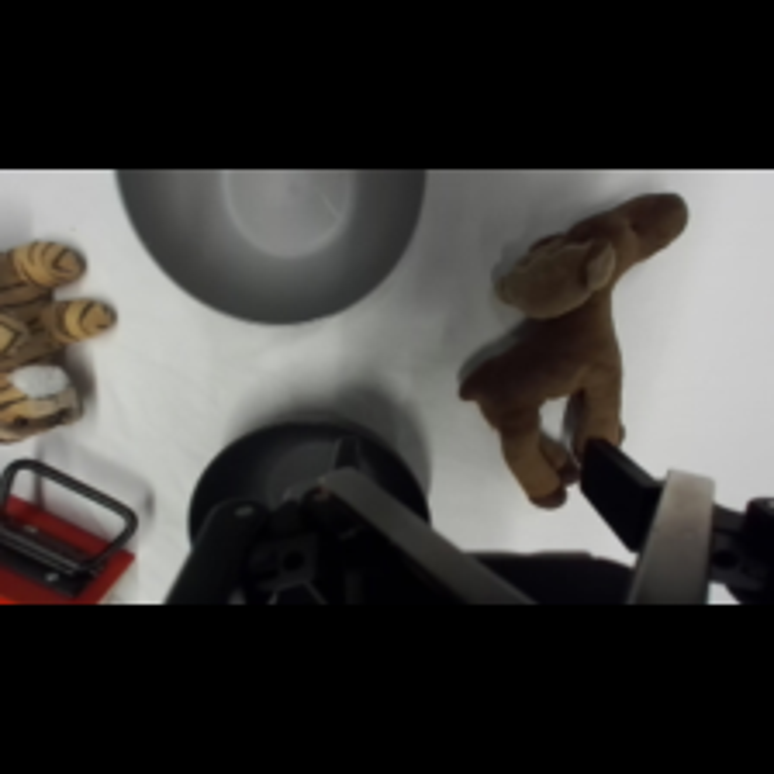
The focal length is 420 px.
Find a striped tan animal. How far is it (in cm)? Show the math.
Position in the image: (36, 395)
Endpoints: (57, 247), (57, 423)
Size in pixels = 423 - 247 = 176 px
True size ≈ 12.2 cm
Depth = focal length * true size / size in pixels = 420 * 12.2 / 176 = 29.1 cm
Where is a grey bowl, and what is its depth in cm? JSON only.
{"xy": [260, 247], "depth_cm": 29.9}
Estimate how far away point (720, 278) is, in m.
0.31
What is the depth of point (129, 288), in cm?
30.9
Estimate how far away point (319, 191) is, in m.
0.29
